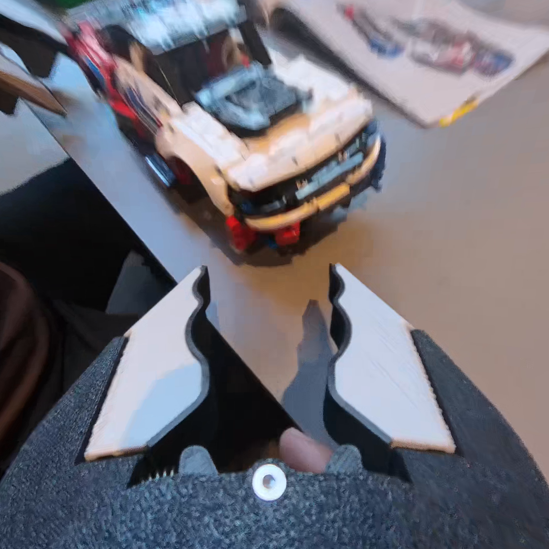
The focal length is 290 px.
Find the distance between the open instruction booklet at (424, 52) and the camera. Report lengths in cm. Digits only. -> 33.6
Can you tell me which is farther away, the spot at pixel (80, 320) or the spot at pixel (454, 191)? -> spot at pixel (80, 320)
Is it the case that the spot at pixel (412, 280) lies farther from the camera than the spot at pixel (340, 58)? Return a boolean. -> false
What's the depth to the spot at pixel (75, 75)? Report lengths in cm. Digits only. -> 36.2
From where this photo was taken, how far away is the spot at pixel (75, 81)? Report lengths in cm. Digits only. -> 35.6
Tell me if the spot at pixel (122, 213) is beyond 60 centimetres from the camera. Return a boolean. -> false
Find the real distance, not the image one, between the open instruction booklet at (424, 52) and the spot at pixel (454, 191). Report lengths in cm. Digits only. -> 19.7
